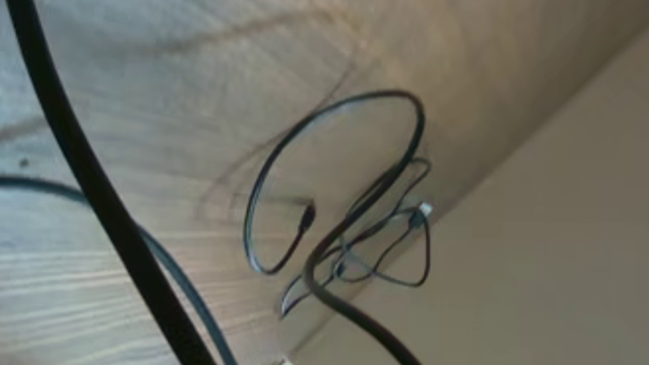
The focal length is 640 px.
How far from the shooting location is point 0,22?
0.145m

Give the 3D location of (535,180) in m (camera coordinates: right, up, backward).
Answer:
(0.256, 0.001, -0.801)

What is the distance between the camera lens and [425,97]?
406mm

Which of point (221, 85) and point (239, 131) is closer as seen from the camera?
point (221, 85)

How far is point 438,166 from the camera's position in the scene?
584 mm

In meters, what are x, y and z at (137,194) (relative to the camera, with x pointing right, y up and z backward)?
(-0.074, -0.005, -0.249)

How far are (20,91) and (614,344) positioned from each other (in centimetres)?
74.8

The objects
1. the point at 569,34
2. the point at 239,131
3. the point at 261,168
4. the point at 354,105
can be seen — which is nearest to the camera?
the point at 239,131

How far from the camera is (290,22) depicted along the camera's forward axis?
0.233 meters

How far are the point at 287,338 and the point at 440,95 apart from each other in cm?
42.8

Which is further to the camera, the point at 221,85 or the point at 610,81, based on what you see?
the point at 610,81

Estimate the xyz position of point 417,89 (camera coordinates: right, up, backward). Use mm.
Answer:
(54, 54, -387)

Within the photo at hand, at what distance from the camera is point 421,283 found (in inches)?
32.03

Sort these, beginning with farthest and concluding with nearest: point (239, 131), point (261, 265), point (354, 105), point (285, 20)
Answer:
point (261, 265), point (354, 105), point (239, 131), point (285, 20)

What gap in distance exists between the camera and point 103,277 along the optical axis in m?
0.285

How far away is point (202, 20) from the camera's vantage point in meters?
0.197

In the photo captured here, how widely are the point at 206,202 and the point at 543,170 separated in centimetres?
59.5

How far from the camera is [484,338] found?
0.789 m

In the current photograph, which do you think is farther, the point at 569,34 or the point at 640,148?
the point at 640,148

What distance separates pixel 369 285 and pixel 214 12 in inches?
26.46

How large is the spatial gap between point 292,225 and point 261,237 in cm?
3.1

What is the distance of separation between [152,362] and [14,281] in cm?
23.0

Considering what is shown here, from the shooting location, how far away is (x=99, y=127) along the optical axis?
20.0 cm
